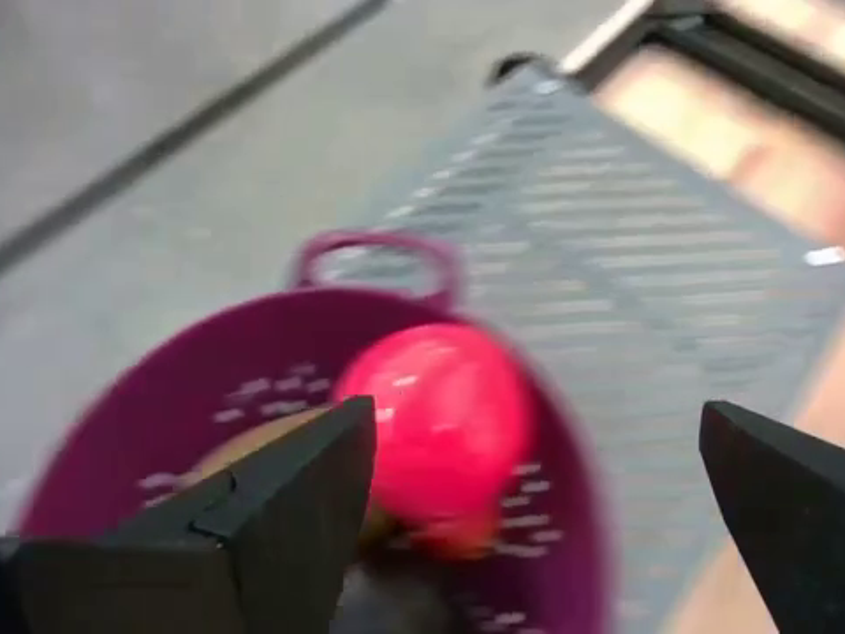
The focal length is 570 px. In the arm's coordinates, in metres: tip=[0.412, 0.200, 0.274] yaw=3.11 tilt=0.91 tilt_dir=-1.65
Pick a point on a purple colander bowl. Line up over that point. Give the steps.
Purple colander bowl: pixel (131, 439)
Where the gripper would land: (508, 513)
Gap right in the image ~ -0.112 m
Gap up in the image ~ 0.016 m
Image right, in the arm's axes = (cos(yaw), sin(yaw)) = (cos(3.11), sin(3.11)) = (-1.000, 0.032)
Image up, in the arm's axes = (-sin(yaw), cos(yaw)) = (-0.032, -1.000)
Move = gap right * image right + gap up * image up = -0.112 * (-1.000, 0.032) + 0.016 * (-0.032, -1.000) = (0.111, -0.020) m
New position = tip + move = (0.412, 0.200) + (0.111, -0.020) = (0.523, 0.180) m
Distance to move = sqrt(0.111**2 + (-0.020)**2) = 0.113 m
Lined up to begin with (within 0.02 m)? 0.113 >= 0.02, so no
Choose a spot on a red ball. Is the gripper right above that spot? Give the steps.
Red ball: pixel (433, 423)
Where the gripper would land: (508, 513)
Gap right in the image ~ -0.022 m
Gap up in the image ~ 0.013 m
Image right, in the arm's axes = (cos(yaw), sin(yaw)) = (cos(3.11), sin(3.11)) = (-1.000, 0.032)
Image up, in the arm's axes = (-sin(yaw), cos(yaw)) = (-0.032, -1.000)
Move = gap right * image right + gap up * image up = -0.022 * (-1.000, 0.032) + 0.013 * (-0.032, -1.000) = (0.022, -0.014) m
New position = tip + move = (0.412, 0.200) + (0.022, -0.014) = (0.434, 0.186) m
Distance to move = sqrt(0.022**2 + (-0.014)**2) = 0.026 m
Lined up (within 0.02 m)? 0.026 >= 0.02, so no
